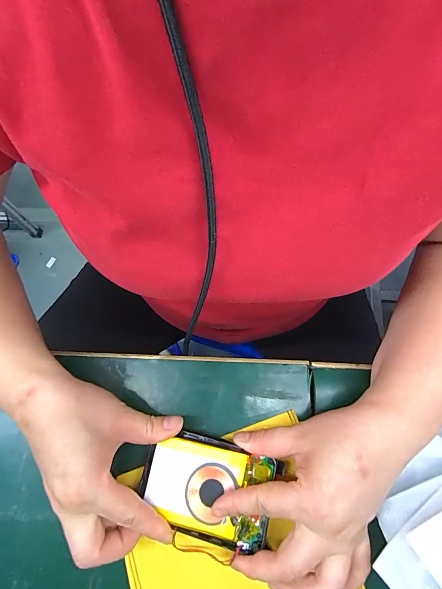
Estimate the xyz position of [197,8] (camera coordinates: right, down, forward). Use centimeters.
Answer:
(-0.9, -11.2, 12.3)

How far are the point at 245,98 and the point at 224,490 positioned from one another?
0.882 feet

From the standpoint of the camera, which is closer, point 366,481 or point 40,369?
point 366,481

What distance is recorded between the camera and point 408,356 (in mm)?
248

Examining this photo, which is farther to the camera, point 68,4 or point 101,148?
point 101,148

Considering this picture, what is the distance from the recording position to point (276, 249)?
21.2cm

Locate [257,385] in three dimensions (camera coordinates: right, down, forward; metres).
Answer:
(0.034, 0.086, 0.294)

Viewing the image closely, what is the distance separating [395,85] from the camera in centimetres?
14.3

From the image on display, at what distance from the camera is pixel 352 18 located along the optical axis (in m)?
0.13

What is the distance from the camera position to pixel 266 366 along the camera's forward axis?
0.982 ft

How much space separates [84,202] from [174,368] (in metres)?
0.17

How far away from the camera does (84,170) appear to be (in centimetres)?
16.6

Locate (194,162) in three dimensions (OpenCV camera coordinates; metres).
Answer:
(-0.014, -0.070, 0.165)

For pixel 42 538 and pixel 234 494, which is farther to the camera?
pixel 42 538

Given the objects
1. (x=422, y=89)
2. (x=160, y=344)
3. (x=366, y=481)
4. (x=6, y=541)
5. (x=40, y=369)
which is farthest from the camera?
(x=160, y=344)

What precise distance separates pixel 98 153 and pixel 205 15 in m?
0.08

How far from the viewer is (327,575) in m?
0.21

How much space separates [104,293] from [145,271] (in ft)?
1.14

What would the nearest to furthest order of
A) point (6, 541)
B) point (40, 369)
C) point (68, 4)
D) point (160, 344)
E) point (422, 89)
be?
point (68, 4)
point (422, 89)
point (40, 369)
point (6, 541)
point (160, 344)

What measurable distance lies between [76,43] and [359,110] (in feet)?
0.43

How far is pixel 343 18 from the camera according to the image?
0.13 metres

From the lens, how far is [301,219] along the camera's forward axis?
0.647 ft

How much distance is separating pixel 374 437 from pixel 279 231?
160mm
